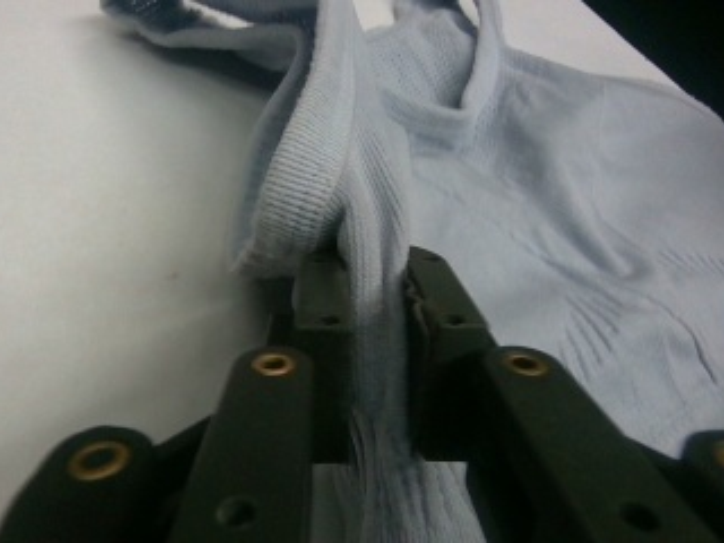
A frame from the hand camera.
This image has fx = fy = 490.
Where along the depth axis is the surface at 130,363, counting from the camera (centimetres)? Close to 12.8 centimeters.
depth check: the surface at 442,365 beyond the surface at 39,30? no
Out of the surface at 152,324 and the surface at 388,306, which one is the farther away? That would be the surface at 152,324.
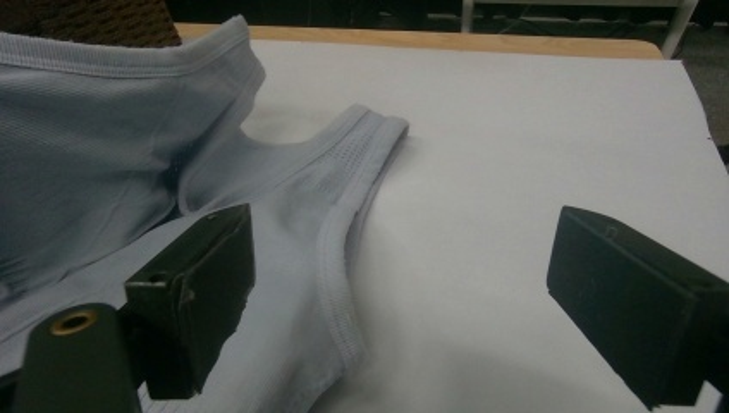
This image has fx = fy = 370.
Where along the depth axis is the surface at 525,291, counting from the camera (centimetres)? Close to 19.9 centimeters.
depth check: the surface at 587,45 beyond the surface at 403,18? no
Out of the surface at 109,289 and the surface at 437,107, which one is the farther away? That would be the surface at 437,107.
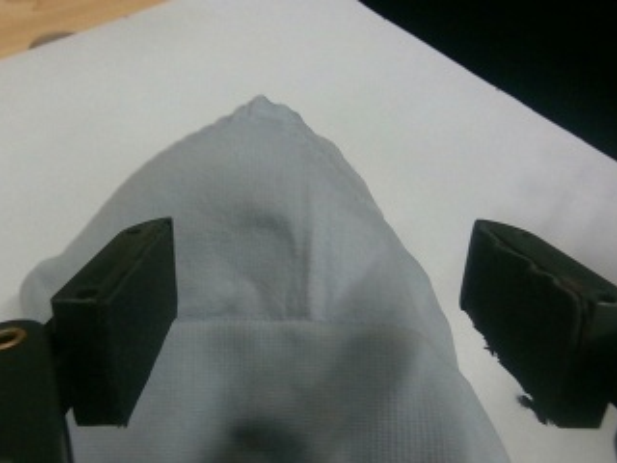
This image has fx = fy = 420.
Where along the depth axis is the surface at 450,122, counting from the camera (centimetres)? Close to 34.2 centimeters.
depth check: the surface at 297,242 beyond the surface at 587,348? yes
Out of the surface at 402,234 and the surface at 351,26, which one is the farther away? That would be the surface at 351,26.
